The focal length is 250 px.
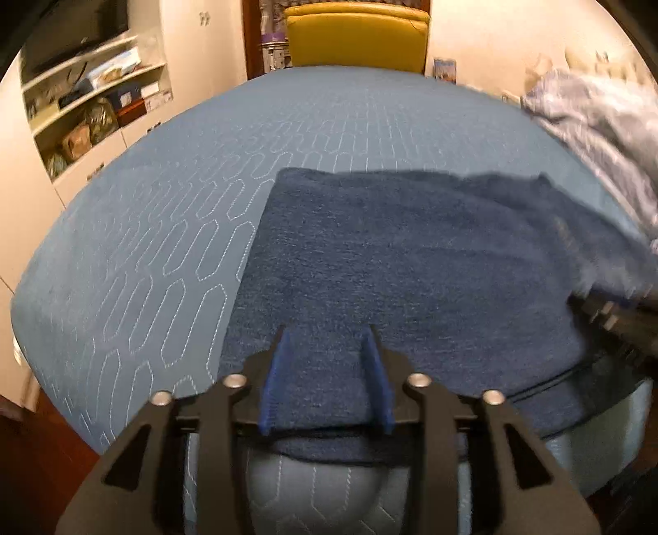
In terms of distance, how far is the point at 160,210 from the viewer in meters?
0.212

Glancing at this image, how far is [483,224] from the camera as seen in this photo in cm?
18.4

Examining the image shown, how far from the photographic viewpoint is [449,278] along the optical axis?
143 mm

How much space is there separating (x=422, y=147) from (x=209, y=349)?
1.105 feet

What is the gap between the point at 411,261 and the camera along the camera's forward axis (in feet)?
0.495

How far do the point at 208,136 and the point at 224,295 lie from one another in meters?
0.333

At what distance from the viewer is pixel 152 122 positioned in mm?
1108

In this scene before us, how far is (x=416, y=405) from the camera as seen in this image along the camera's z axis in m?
0.067

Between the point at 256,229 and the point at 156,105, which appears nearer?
the point at 256,229

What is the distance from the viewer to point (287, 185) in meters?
0.203

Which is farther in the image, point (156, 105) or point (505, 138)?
point (156, 105)

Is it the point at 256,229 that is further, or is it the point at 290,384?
the point at 256,229

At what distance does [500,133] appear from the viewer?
16.66 inches

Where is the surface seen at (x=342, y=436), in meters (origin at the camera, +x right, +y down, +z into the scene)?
(0.005, 0.072, 0.094)

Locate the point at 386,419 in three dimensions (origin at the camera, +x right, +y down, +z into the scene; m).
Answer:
(0.016, 0.042, 0.063)

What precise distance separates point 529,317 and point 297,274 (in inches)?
5.85

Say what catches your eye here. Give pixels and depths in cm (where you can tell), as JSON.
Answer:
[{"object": "crumpled grey blanket", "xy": [596, 115]}, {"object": "yellow chair", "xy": [355, 37]}, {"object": "blue quilted bed", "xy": [164, 214], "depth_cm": 20.7}]

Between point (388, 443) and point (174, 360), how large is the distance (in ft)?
0.397
